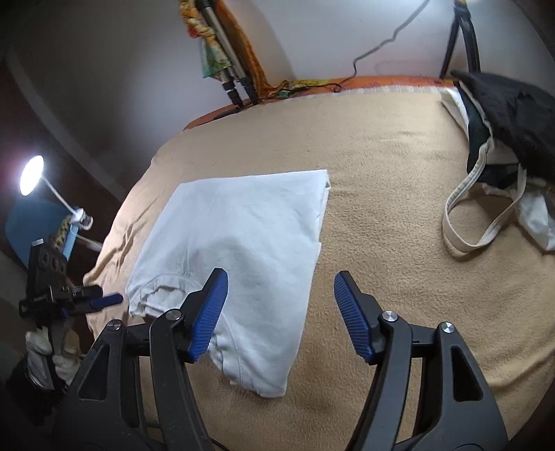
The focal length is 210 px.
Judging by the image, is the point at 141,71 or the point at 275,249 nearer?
the point at 275,249

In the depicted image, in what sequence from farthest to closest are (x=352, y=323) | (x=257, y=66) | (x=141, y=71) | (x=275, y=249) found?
(x=141, y=71)
(x=257, y=66)
(x=275, y=249)
(x=352, y=323)

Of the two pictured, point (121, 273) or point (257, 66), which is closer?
point (121, 273)

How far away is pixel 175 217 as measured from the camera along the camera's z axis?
0.920 feet

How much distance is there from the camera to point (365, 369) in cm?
12.5

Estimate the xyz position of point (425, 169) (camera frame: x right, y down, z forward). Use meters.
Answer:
(0.166, -0.055, 0.192)

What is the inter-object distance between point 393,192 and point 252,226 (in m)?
0.152

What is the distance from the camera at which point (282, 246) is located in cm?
19.6

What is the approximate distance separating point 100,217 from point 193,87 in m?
1.386

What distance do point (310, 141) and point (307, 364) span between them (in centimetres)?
27.4

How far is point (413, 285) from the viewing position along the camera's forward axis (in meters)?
0.144

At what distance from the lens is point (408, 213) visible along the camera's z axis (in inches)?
7.02

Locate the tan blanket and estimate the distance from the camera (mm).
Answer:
[399,226], 176 mm

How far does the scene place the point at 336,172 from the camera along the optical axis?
23.8cm

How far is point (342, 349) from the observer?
0.142 meters

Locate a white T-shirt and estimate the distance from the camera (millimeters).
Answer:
[243, 239], 205 millimeters

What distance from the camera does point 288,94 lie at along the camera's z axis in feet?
1.330

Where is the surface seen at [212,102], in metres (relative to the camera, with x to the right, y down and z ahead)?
(-0.193, -0.350, 0.549)
